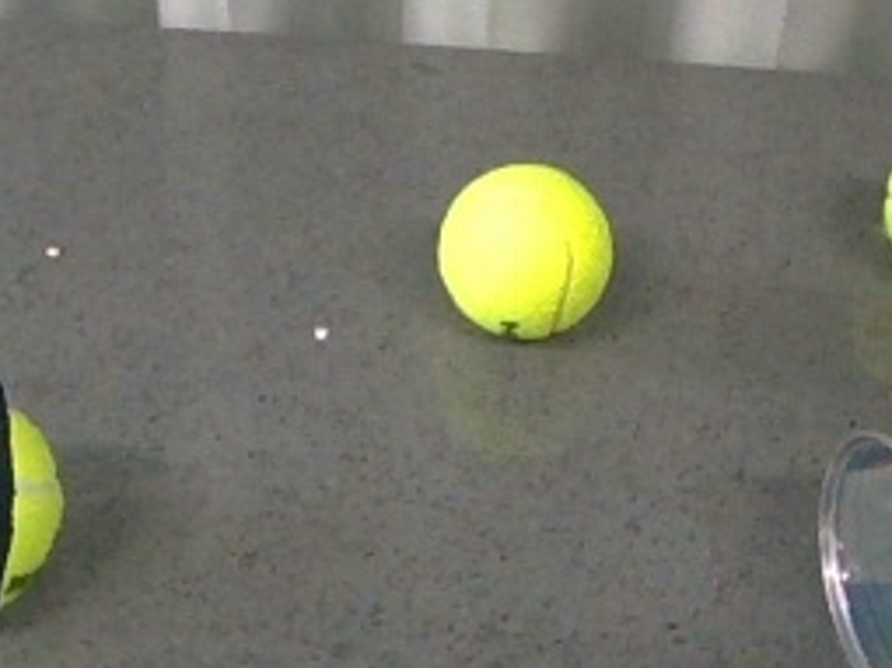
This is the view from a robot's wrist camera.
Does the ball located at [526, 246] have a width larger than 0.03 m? Yes
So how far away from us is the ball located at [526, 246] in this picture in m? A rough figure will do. 0.52
